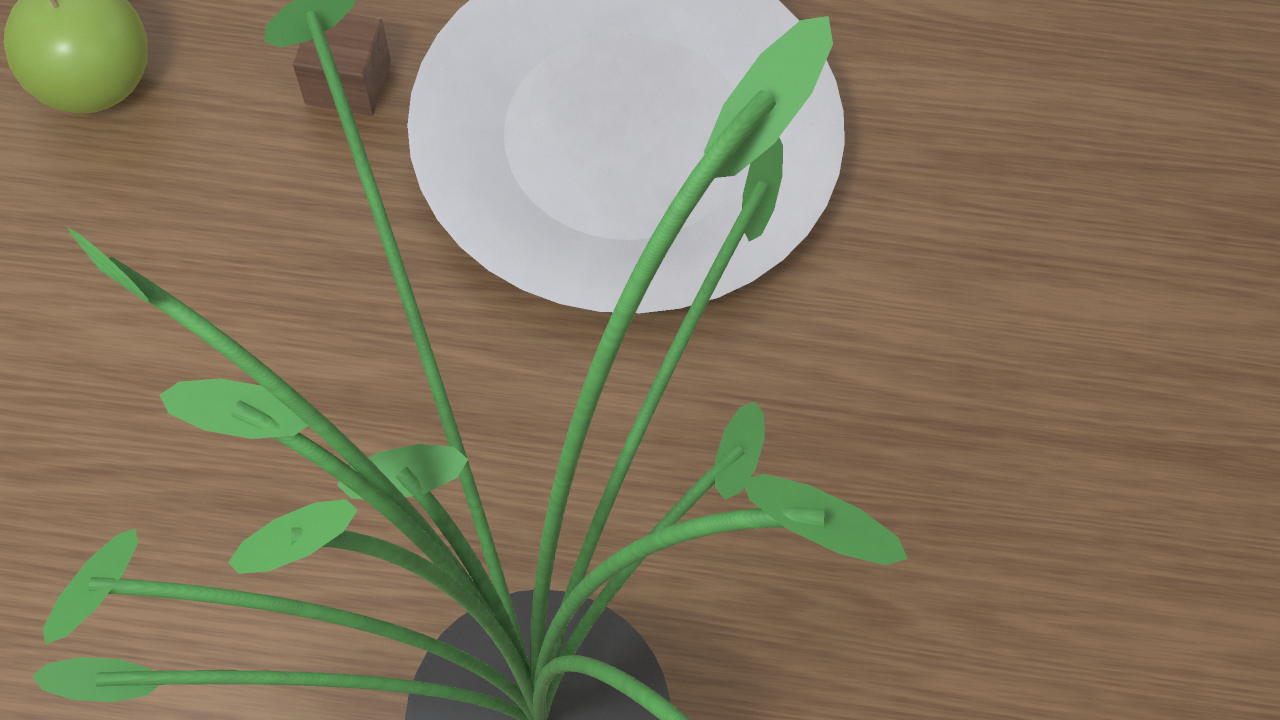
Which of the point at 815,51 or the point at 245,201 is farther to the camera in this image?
the point at 245,201

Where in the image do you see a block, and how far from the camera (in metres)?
(353, 63), 0.661 metres

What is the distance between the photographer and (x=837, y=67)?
70.9 centimetres

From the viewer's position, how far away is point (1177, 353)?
0.65 meters

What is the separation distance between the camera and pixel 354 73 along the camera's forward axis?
2.162 feet

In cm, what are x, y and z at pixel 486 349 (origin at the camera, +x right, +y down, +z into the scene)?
(-6.8, -0.5, 63.9)

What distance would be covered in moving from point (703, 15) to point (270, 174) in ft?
0.73

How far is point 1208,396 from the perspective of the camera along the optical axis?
64.0cm

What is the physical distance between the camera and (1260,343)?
2.139ft

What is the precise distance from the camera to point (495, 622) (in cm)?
37.0

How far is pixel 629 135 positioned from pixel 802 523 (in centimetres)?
42.9

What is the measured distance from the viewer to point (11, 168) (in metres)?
0.67

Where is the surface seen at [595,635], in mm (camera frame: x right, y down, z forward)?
(-16, 96, 504)

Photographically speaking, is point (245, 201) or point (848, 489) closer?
point (848, 489)

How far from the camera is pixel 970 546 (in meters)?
0.61

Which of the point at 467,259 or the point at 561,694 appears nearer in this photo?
the point at 561,694

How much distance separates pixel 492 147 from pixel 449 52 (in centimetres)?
5.3

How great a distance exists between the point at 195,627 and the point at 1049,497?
0.36m
